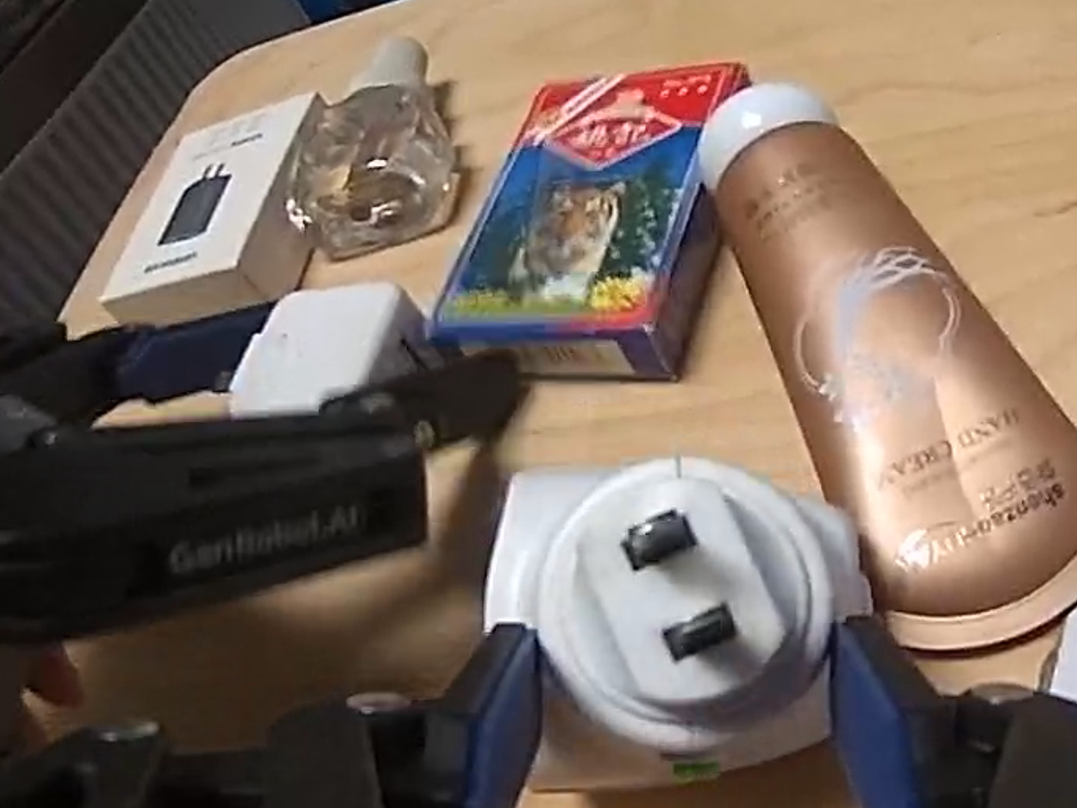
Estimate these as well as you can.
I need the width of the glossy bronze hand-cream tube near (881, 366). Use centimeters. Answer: 4cm
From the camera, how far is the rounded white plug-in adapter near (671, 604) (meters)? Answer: 0.13m
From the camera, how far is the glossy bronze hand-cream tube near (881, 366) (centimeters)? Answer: 21cm
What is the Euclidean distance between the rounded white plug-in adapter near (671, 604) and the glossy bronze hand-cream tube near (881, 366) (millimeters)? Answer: 94mm
